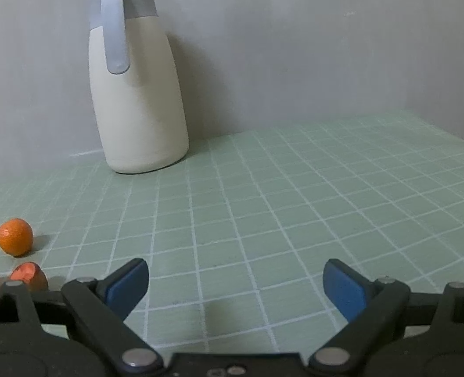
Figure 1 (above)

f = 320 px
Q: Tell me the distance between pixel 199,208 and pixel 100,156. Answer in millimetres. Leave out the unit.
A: 308
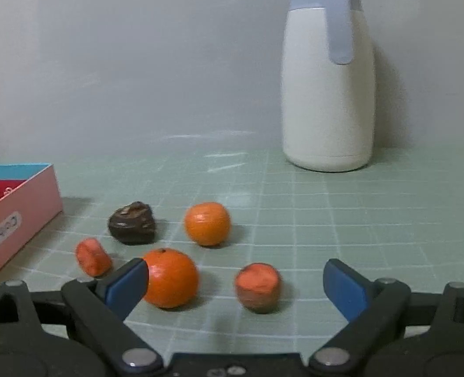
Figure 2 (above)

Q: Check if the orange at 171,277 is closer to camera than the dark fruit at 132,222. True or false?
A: true
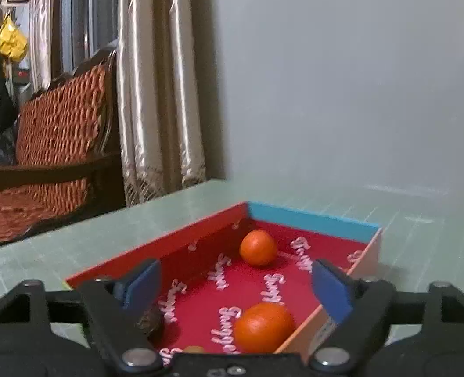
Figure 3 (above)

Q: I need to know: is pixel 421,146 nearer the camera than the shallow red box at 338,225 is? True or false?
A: false
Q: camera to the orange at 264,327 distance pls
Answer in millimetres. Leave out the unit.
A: 197
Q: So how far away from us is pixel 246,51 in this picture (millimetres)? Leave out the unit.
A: 671
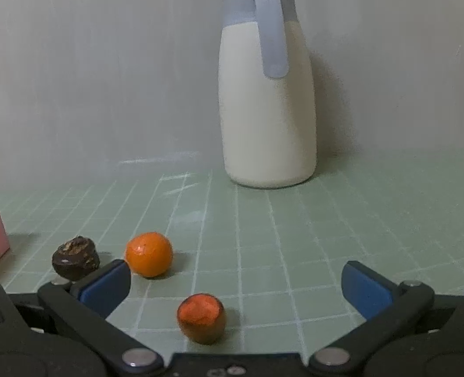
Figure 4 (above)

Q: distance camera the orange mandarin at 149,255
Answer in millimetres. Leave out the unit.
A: 244
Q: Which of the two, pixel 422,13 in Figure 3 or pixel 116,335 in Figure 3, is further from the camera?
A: pixel 422,13 in Figure 3
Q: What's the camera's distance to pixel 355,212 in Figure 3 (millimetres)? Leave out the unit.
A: 486
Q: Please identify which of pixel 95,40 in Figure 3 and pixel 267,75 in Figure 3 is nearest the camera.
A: pixel 267,75 in Figure 3
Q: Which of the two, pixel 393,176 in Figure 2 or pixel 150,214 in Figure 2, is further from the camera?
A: pixel 393,176 in Figure 2
